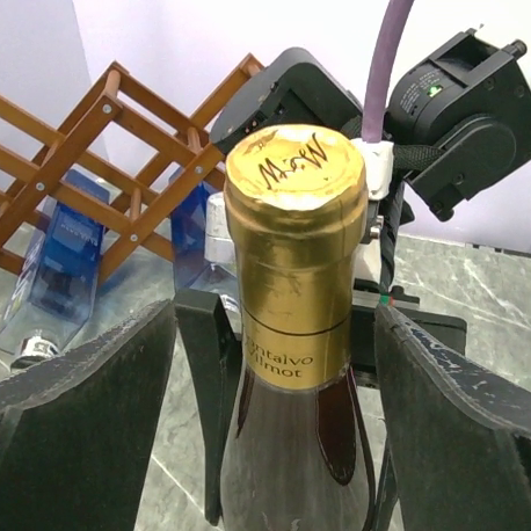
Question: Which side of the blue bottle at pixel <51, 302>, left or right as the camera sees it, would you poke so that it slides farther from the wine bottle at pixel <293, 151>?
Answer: Right

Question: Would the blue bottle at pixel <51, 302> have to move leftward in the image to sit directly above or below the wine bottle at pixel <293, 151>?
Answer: No

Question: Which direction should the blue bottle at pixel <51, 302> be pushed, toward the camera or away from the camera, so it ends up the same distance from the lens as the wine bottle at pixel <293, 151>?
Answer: Toward the camera

